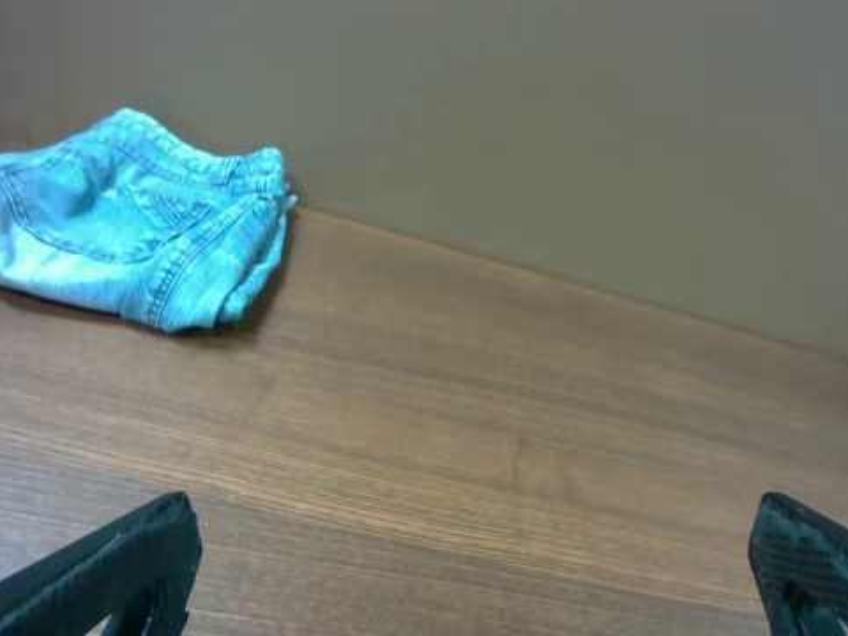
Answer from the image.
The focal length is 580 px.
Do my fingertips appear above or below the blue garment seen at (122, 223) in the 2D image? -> below
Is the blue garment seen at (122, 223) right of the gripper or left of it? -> left
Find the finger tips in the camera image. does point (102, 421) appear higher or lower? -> higher
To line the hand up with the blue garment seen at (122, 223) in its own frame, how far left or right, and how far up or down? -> 0.264 m left, 0.049 m down
